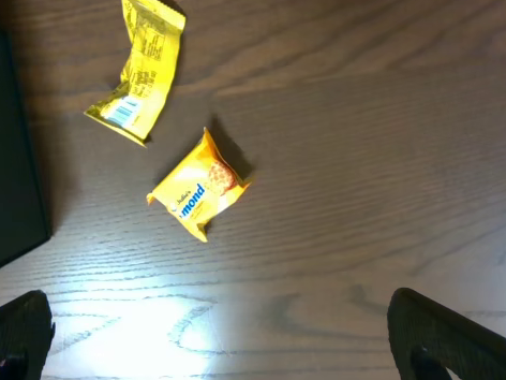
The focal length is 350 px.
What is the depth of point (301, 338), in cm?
31.7
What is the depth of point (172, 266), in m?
0.311
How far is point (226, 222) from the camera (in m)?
0.305
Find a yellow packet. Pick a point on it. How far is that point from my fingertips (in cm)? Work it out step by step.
Where the fingertips would meet: pixel (213, 316), depth ≈ 9.5 cm
Yellow packet: pixel (202, 188), depth ≈ 27.4 cm
Forward = object depth - fingertip depth = 27.4 - 9.5 = 17.9 cm
Right of the fingertips ≈ -0.9 cm
Down from the fingertips ≈ -3.5 cm
Total distance = √(forward² + right² + down²) = √(17.9² + (-0.9)² + (-3.5)²) = 18.3 cm
